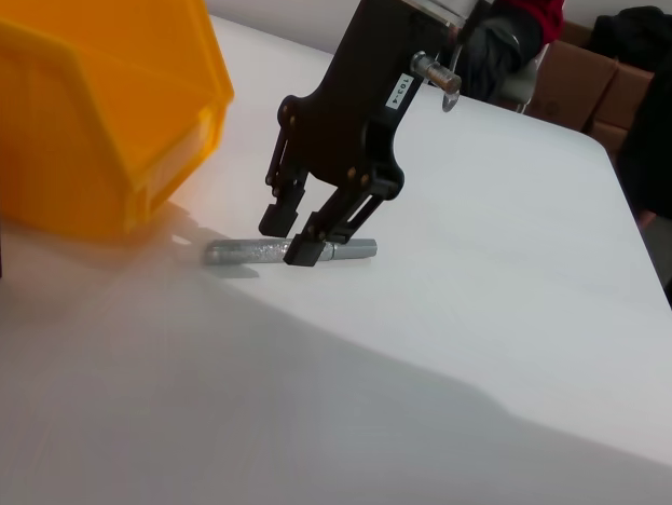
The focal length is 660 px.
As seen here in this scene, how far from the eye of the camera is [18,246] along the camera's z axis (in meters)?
0.353

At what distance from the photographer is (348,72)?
0.303m

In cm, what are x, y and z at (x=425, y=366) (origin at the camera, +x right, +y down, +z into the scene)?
(4.9, 6.3, 36.4)

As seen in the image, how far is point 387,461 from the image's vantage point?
307 mm

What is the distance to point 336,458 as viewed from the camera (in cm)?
30.0

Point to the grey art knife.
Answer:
(245, 253)

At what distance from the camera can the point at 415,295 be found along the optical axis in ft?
1.352

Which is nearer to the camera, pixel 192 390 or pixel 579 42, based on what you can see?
pixel 192 390

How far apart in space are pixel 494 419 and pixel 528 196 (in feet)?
0.872

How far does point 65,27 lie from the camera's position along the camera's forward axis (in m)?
0.421

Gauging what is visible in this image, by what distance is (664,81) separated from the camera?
1.292 meters

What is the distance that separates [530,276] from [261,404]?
235 mm

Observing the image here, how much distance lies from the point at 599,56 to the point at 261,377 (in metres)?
2.292

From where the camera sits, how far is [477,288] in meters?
0.435

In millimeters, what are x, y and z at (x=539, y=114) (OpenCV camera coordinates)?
(732, -495, 2389)

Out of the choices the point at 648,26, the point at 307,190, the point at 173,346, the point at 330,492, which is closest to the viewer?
the point at 330,492

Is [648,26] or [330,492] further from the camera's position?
[648,26]

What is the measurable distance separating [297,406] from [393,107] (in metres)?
0.149
